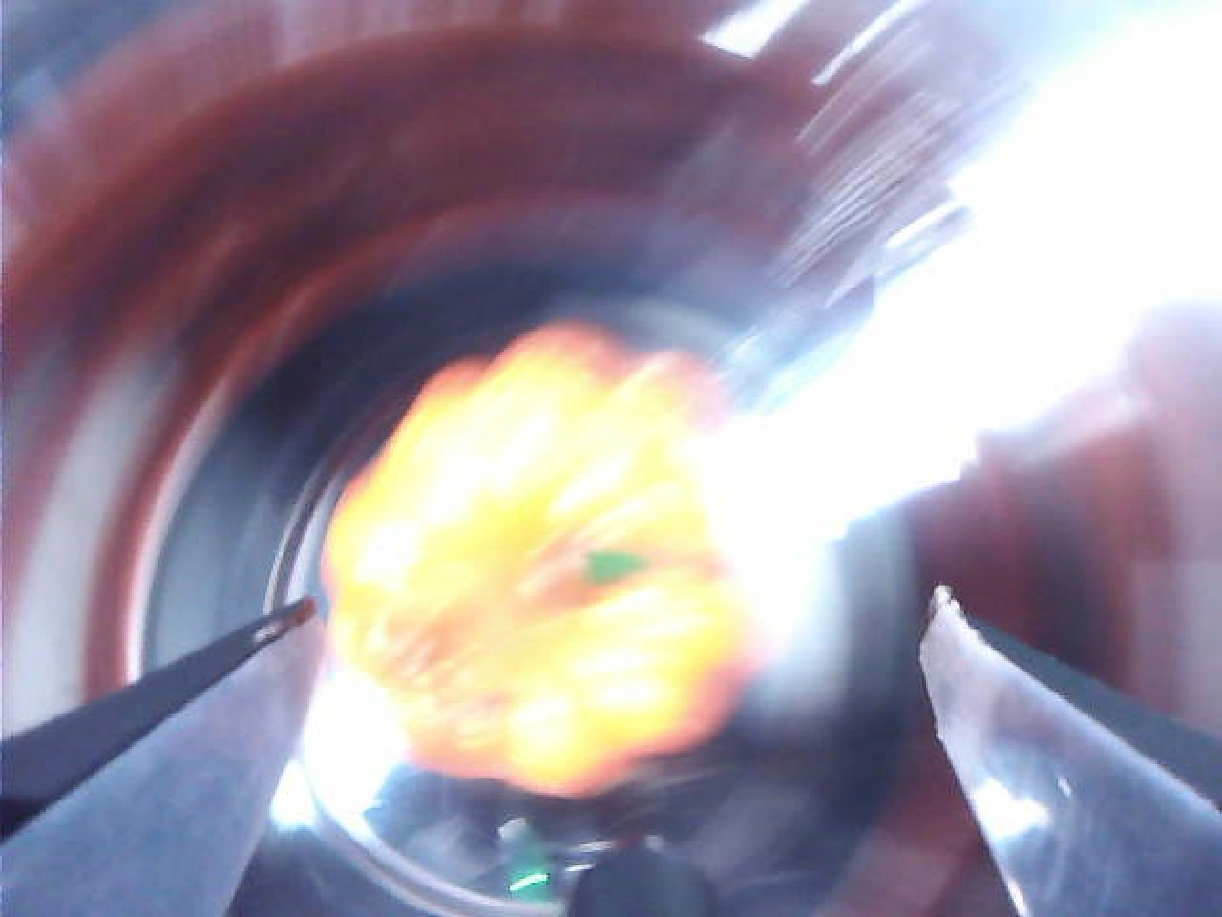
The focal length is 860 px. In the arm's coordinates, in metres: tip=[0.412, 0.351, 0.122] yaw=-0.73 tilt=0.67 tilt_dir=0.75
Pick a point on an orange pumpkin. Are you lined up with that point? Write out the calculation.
Orange pumpkin: pixel (543, 583)
Where the gripper would land, going straight down: (622, 624)
Error right in the image ≈ -0.013 m
Error up in the image ≈ 0.006 m
Image right, in the arm's axes = (cos(yaw), sin(yaw)) = (cos(-0.73), sin(-0.73)) = (0.745, -0.667)
Image up, in the arm's axes = (-sin(yaw), cos(yaw)) = (0.667, 0.745)
Move = error right × image right + error up × image up = -0.013 × (0.745, -0.667) + 0.006 × (0.667, 0.745) = (-0.006, 0.013) m
Target = tip + move = (0.412, 0.351) + (-0.006, 0.013) = (0.406, 0.364) m
Length of the move = √((-0.006)² + 0.013²) = 0.014 m
Lined up (within 0.02 m)? 0.014 < 0.02, so yes
